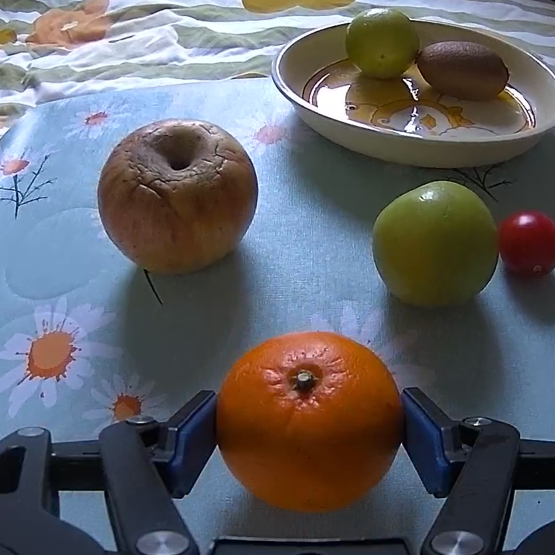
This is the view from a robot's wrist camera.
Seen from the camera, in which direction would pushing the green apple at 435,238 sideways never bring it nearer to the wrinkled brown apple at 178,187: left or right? right
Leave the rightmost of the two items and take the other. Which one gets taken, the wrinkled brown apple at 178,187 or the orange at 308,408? the wrinkled brown apple
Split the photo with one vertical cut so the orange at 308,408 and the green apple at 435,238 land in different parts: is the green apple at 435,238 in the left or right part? right
